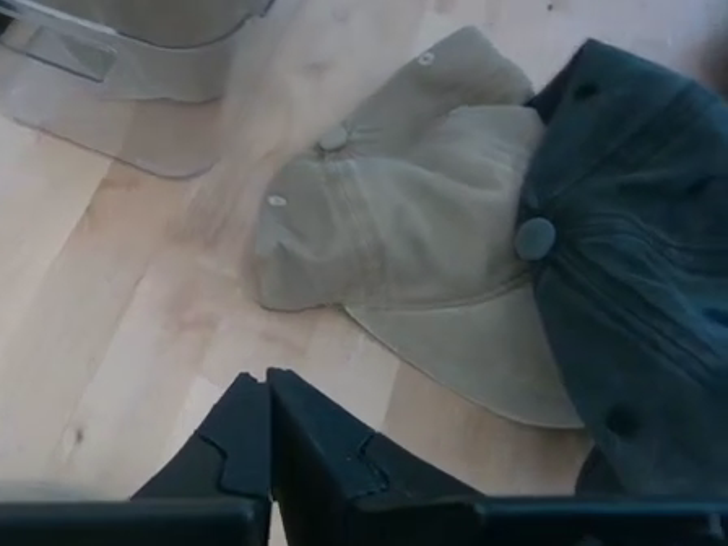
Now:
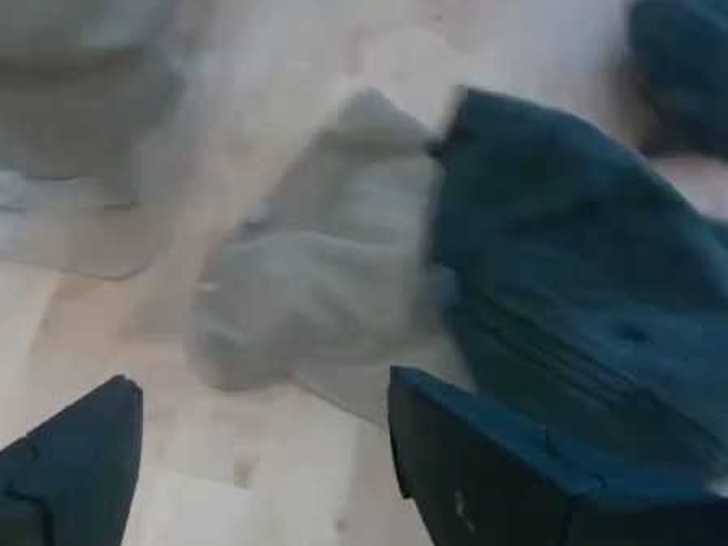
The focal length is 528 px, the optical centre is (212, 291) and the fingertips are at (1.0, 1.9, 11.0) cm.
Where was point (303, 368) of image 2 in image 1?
[359, 300]
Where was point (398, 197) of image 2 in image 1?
[494, 143]
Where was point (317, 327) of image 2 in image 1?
[392, 260]
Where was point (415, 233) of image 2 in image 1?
[508, 181]
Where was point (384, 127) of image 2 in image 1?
[482, 71]
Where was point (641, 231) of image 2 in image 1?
out of view
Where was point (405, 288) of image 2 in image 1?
[489, 235]
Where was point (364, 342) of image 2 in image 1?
[432, 283]
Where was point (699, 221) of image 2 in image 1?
out of view
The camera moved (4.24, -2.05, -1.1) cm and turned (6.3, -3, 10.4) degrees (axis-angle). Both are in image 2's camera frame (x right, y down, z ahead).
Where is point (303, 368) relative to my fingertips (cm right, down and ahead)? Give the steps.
Match in image 1: (359, 300)
Lens distortion: small
Corrected for the turn = (359, 300) rotated by (-6.3, 3, -10.4) degrees = (394, 329)
Parallax in x = 394 - 303 = 91 px
Pixels from centre = 394 - 212 = 182 px
Depth = (focal length · move right - pixels from centre · move ahead) / parallax = (528 · 4.24 - 182 · (-1.1)) / 91 = (2238.72 - (-200.2)) / 91 = 2438.92 / 91 = 26.8 cm
Right of the camera = (x - centre x) · depth / focal length = (303 - 212) · 26.8 / 528 = 4.6 cm
Down from the camera = (y - centre y) · depth / focal length = (368 - 291) · 26.8 / 528 = 3.9 cm
From the fingertips = (right, down, depth) - fingertips = (4.6, 3.9, 26.8) - (1.0, 1.9, 11.0) = (3.6, 2.0, 15.8) cm
Between the fingers? no
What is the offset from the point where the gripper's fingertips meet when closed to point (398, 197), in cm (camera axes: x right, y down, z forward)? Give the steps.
Match in image 1: (494, 143)
Lens distortion: small
Corrected for the turn = (494, 143) rotated by (-6.3, 3, -10.4) degrees = (495, 150)
Parallax in x = 495 - 398 = 97 px
Pixels from centre = 495 - 212 = 283 px
Depth = (focal length · move right - pixels from centre · move ahead) / parallax = (528 · 4.24 - 283 · (-1.1)) / 97 = (2238.72 - (-311.3)) / 97 = 2550.02 / 97 = 26.3 cm
Right of the camera = (x - centre x) · depth / focal length = (398 - 212) · 26.3 / 528 = 9.3 cm
Down from the camera = (y - centre y) · depth / focal length = (197 - 291) · 26.3 / 528 = -4.7 cm
From the fingertips = (right, down, depth) - fingertips = (9.3, -4.7, 26.3) - (1.0, 1.9, 11.0) = (8.3, -6.6, 15.3) cm
Between the fingers? no
